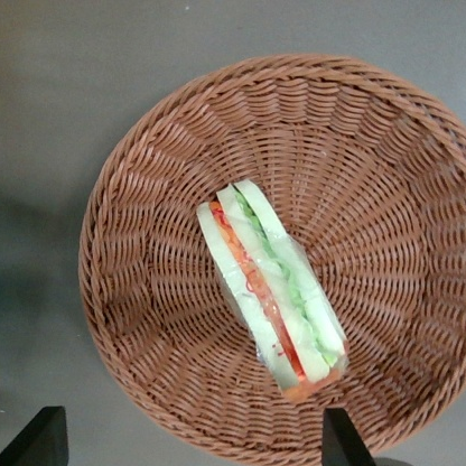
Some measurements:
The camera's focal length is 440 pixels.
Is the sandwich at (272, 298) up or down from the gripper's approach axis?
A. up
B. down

A

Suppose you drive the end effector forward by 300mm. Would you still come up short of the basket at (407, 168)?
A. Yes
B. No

B

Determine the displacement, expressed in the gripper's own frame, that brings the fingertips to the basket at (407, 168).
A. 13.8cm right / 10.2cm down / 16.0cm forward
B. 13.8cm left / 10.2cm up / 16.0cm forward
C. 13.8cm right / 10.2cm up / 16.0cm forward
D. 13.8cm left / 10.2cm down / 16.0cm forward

C

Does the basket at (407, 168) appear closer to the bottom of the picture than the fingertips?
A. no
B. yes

A

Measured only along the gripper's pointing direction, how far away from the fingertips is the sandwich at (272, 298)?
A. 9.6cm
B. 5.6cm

A

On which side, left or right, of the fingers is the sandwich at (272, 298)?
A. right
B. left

A

